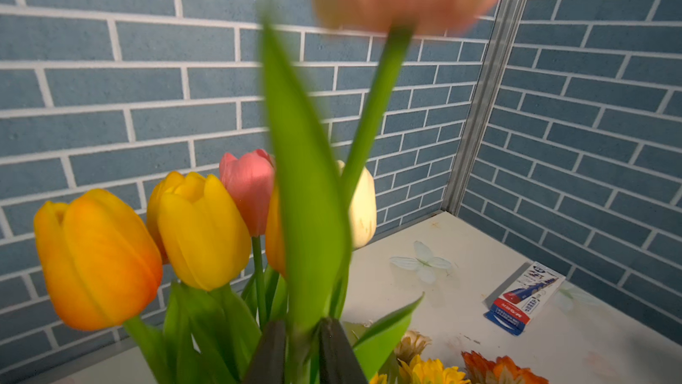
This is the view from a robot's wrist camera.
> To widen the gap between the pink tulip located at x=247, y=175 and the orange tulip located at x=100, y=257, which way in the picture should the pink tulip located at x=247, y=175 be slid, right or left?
Right
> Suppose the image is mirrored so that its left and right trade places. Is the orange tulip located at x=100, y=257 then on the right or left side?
Right
